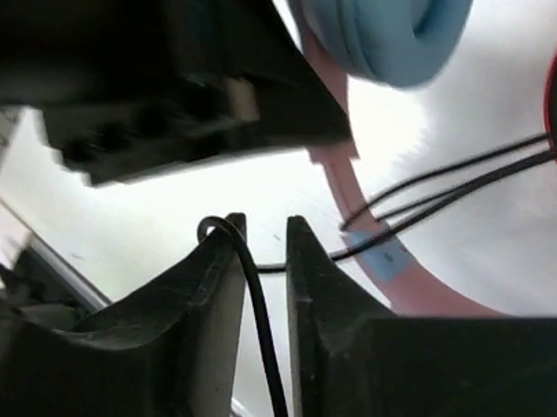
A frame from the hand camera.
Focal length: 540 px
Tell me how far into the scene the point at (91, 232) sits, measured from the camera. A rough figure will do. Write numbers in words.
Twenty inches.
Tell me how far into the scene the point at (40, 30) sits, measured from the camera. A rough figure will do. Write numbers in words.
Four inches.
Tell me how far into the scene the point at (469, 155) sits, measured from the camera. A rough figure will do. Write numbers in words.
Fourteen inches.
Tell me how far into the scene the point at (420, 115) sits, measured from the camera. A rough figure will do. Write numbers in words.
Fifteen inches.
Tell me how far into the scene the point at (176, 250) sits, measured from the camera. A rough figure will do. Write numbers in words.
Eighteen inches.
